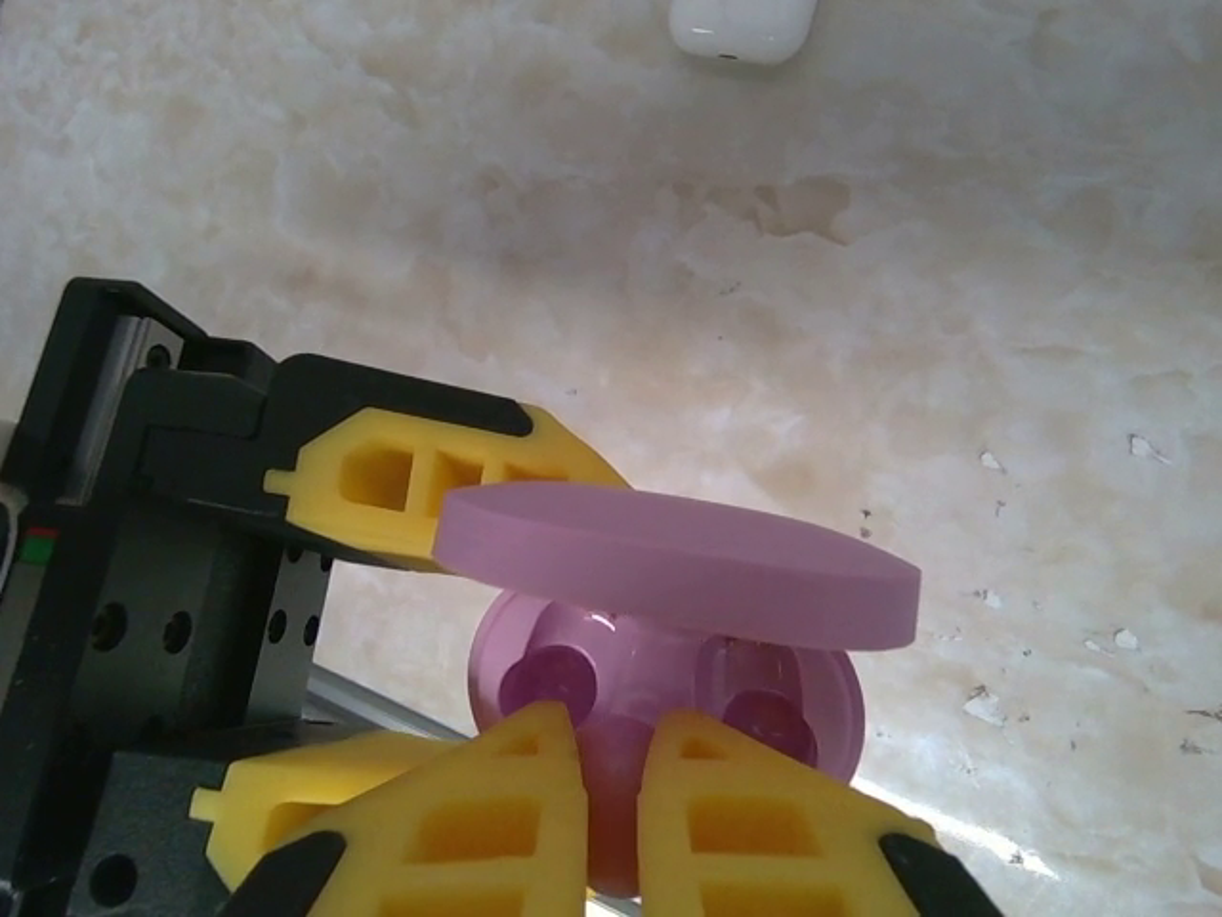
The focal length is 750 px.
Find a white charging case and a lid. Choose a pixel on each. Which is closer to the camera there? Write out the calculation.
White charging case: pixel (741, 27), depth ≈ 30.4 cm
Lid: pixel (678, 566), depth ≈ 7.7 cm
Comparison: 7.7 < 30.4
Closer to the camera: lid
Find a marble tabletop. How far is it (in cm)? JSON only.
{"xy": [764, 287], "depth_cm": 32.1}
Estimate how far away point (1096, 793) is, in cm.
28.4
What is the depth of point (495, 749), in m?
0.079
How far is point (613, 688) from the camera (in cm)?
10.7
